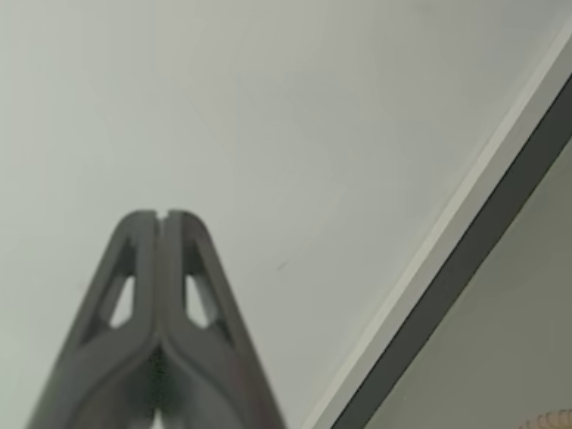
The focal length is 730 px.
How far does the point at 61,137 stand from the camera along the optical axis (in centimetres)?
58.2

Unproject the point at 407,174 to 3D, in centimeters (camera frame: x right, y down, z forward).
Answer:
(10.7, -3.8, 68.9)

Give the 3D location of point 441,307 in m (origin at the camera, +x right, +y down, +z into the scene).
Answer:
(0.154, 0.095, 0.781)

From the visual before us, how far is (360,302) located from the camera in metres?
0.760

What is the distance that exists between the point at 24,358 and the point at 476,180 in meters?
0.472

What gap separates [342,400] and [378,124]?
32.8 centimetres

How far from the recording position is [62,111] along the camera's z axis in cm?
57.1

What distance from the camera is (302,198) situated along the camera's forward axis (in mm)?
675

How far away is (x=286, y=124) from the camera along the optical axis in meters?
0.629

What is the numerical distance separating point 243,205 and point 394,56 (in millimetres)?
184

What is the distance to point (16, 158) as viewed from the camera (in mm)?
582

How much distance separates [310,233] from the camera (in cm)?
69.9

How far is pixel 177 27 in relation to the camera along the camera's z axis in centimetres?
55.8

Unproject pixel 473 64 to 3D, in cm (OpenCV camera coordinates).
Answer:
(15.6, -13.0, 64.4)

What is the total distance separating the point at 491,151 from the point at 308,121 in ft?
0.575

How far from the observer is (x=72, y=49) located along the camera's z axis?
545 millimetres

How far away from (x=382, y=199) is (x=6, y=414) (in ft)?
1.465

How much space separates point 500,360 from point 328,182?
0.235m
